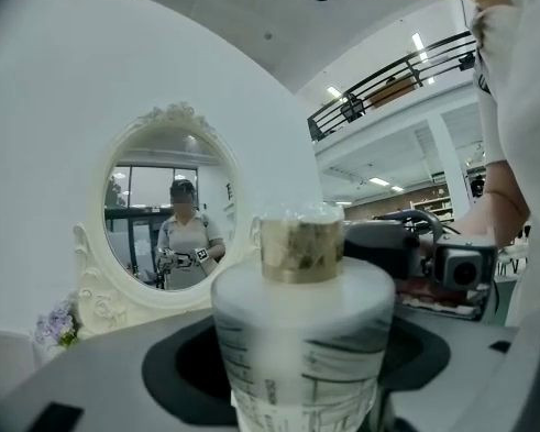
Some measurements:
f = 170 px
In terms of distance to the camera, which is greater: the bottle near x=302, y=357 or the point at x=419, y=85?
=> I think the point at x=419, y=85.
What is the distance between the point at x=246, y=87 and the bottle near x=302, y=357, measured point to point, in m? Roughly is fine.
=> Looks like 1.05 metres.
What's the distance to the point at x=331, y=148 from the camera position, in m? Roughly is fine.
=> Its depth is about 2.91 metres.
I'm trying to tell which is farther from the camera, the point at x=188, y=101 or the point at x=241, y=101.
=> The point at x=241, y=101 is further away.
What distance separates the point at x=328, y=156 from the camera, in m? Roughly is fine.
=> I'd say 3.00 metres.
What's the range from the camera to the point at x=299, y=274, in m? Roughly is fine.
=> It's 0.07 metres away.
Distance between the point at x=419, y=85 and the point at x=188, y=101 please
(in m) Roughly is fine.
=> Around 3.07 metres.
